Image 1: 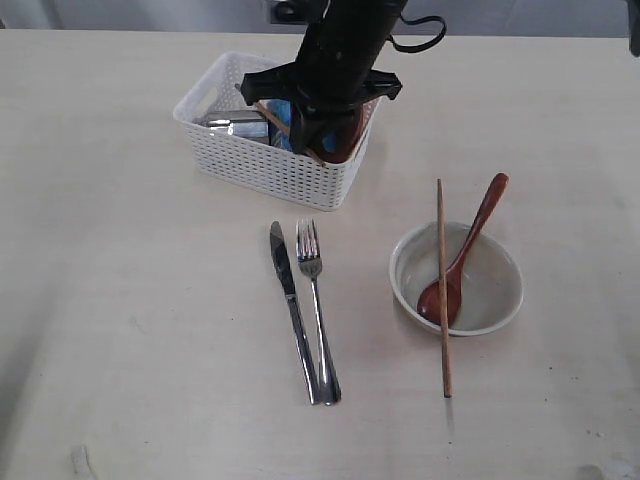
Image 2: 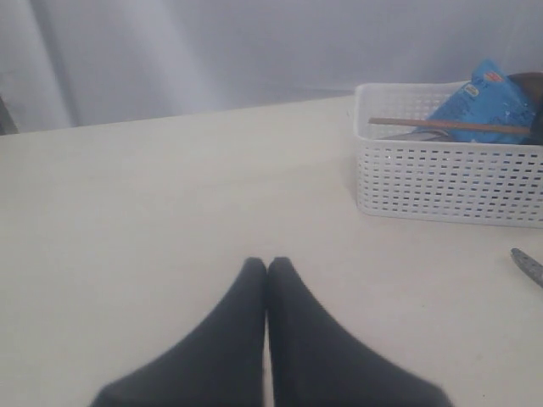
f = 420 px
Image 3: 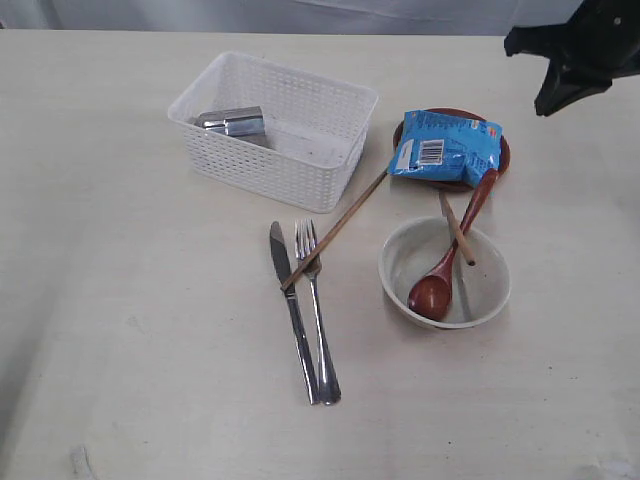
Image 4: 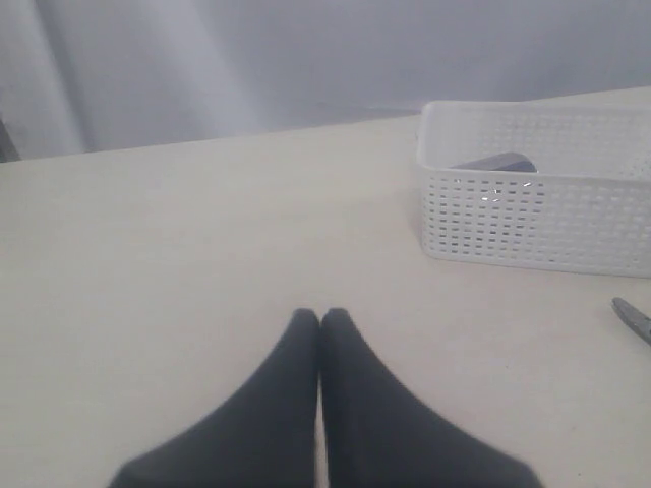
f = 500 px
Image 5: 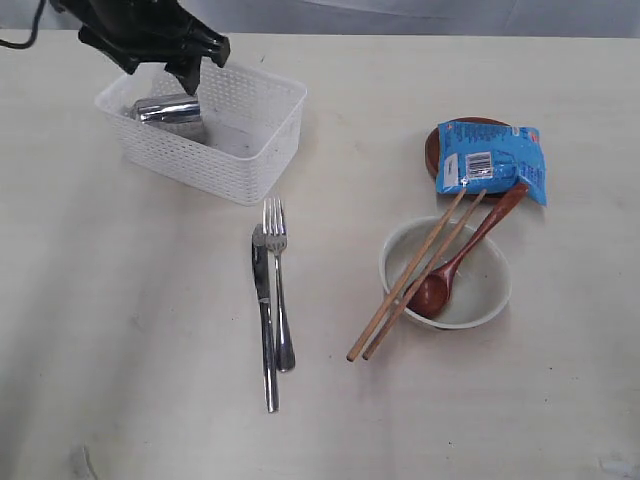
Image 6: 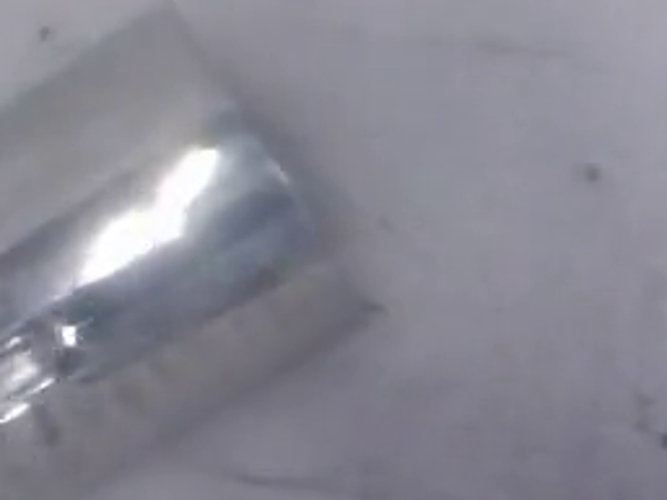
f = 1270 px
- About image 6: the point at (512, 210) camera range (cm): 26.5
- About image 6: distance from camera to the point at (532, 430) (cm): 26.1
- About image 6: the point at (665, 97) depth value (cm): 26.6
